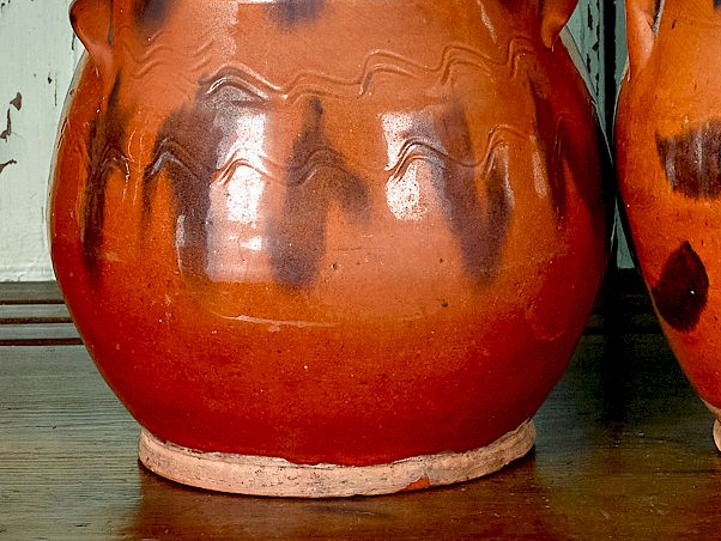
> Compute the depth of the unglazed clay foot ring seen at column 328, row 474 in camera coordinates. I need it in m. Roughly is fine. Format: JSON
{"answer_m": 0.93}
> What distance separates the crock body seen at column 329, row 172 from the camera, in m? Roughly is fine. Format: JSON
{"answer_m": 0.89}
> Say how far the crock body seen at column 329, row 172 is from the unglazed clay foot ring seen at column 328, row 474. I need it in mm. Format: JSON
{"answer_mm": 110}
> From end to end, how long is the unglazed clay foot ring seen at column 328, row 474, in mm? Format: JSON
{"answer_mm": 132}
